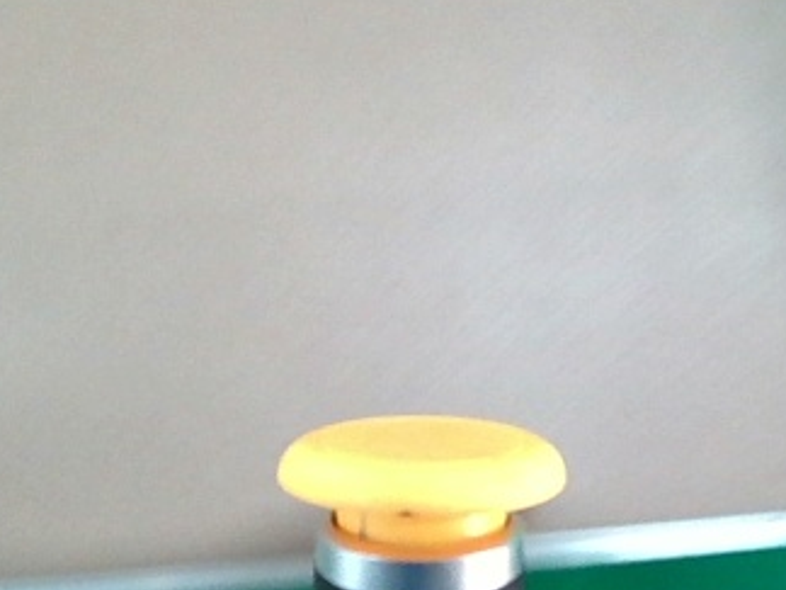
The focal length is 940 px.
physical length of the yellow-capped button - 4.1 centimeters.
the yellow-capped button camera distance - 12.7 centimeters.
